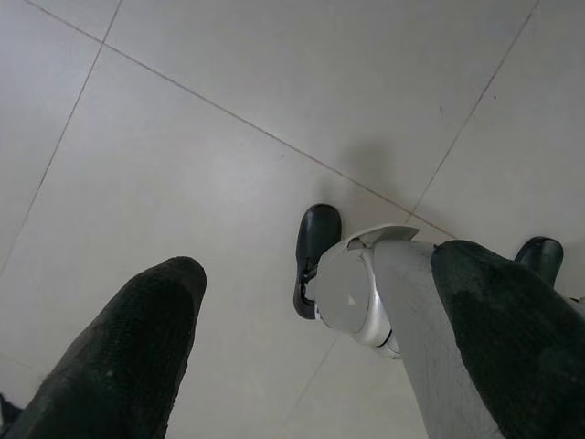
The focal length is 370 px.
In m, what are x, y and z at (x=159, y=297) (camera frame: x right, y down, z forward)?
(-0.028, 0.016, 0.077)

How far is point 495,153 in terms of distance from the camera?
58.7 cm

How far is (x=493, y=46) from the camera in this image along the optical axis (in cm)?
57.2

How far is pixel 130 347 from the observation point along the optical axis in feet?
0.211

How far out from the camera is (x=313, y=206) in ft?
1.941

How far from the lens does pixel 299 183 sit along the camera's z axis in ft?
1.965

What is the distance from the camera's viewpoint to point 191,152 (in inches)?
23.44

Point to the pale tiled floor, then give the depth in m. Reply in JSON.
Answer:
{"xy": [229, 137], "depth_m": 0.591}

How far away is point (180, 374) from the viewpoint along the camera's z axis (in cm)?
7.7

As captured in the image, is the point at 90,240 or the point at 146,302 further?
the point at 90,240

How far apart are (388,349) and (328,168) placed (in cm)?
37.0

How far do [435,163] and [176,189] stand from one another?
0.418 metres

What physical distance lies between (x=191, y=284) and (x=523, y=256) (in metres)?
0.660

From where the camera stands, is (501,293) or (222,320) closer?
(501,293)

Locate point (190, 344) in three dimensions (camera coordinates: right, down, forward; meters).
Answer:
(-0.024, 0.029, 0.085)

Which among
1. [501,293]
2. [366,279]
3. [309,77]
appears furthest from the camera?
[309,77]

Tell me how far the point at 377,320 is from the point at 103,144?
532 millimetres

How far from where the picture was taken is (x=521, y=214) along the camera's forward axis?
0.599 m
